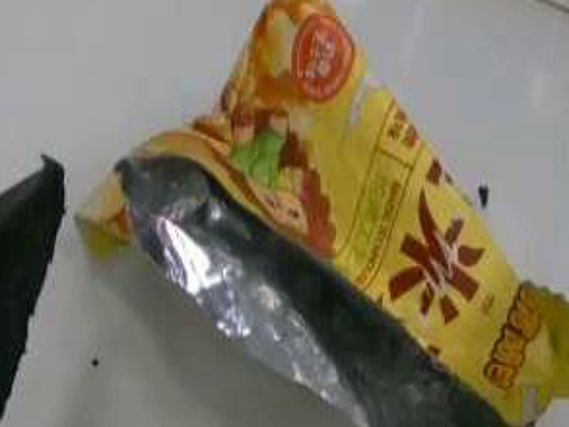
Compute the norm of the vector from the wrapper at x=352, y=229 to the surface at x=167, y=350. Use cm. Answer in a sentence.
I get 4.5 centimeters.
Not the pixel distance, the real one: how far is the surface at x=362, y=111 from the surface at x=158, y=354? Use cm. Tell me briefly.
~5.9 centimeters
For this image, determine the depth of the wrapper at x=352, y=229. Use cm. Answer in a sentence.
It's roughly 13.4 centimeters from the lens.
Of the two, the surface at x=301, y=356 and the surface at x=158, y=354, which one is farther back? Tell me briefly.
The surface at x=158, y=354.
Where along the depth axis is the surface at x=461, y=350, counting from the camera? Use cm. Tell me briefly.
Close to 12.4 centimeters.
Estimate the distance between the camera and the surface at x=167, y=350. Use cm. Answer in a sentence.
It's roughly 14.0 centimeters from the lens.
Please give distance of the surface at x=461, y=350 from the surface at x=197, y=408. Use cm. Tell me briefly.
Around 5.4 centimeters, point to point.
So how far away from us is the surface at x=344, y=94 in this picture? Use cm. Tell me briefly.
Somewhere near 13.8 centimeters.
